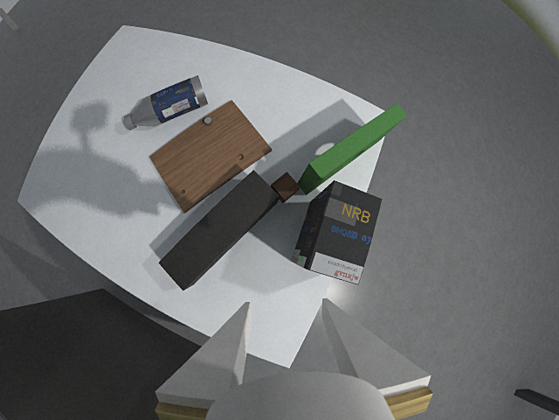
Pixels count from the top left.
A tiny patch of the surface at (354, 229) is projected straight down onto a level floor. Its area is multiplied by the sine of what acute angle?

roughly 90°

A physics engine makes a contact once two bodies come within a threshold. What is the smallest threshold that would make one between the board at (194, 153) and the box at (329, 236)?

roughly 11.0 cm

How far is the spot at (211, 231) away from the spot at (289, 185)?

roughly 13.7 cm

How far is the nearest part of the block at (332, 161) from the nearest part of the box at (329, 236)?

roughly 1.3 cm

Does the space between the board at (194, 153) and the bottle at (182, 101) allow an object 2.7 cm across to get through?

no

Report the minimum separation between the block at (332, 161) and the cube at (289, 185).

roughly 0.8 cm

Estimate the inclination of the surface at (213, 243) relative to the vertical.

roughly 90°

